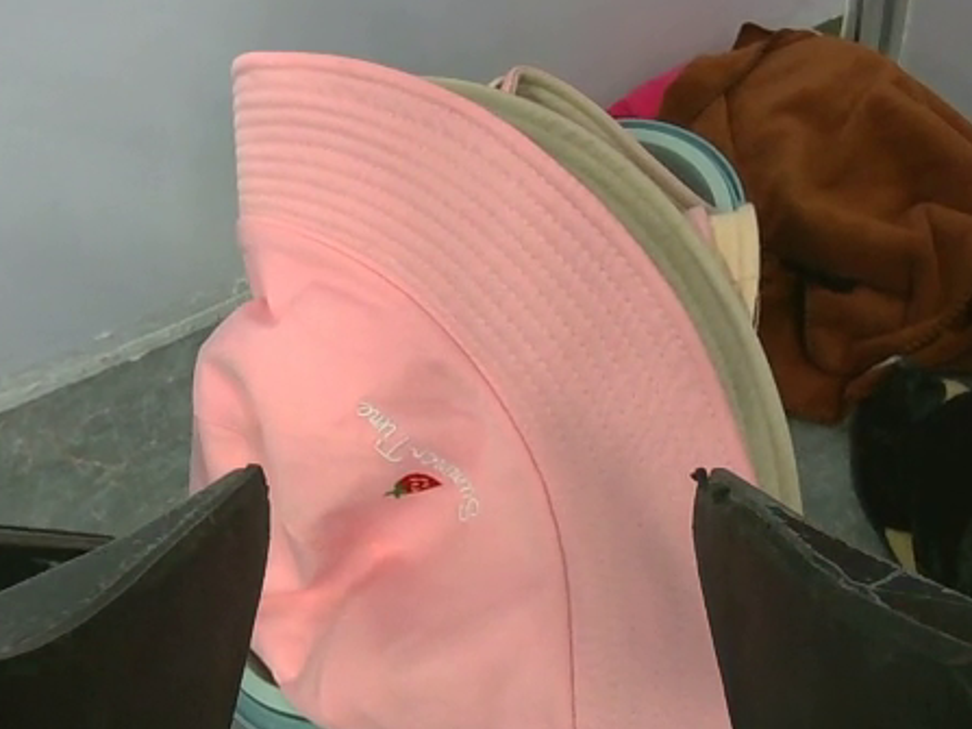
Sweeping sideways from the photo's centre, which direction gets you to the edge without ever passing the rust-brown cloth at (912, 244), right or left?
Answer:
Left
In a selfie-style mirrored version of this photo, is the rust-brown cloth at (912, 244) on the left side?
Answer:
Yes
